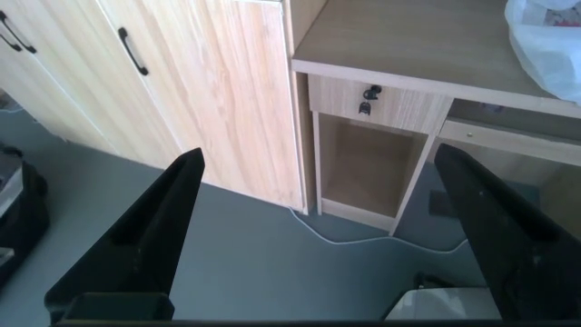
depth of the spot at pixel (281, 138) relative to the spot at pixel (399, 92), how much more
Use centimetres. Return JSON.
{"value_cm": 21.5}

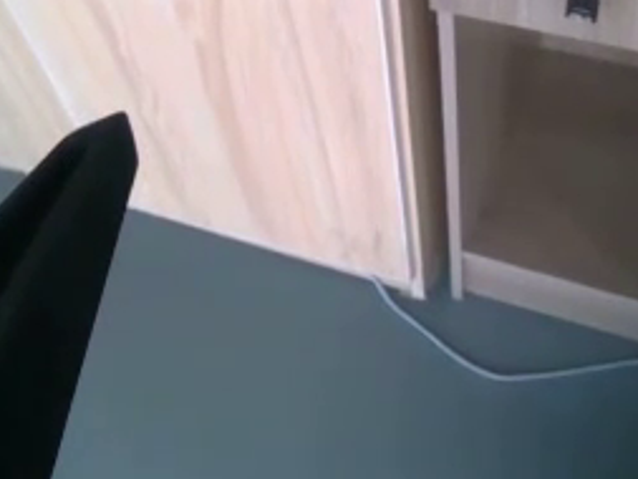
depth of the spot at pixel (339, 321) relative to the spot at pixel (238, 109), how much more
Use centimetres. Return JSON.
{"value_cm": 27.4}

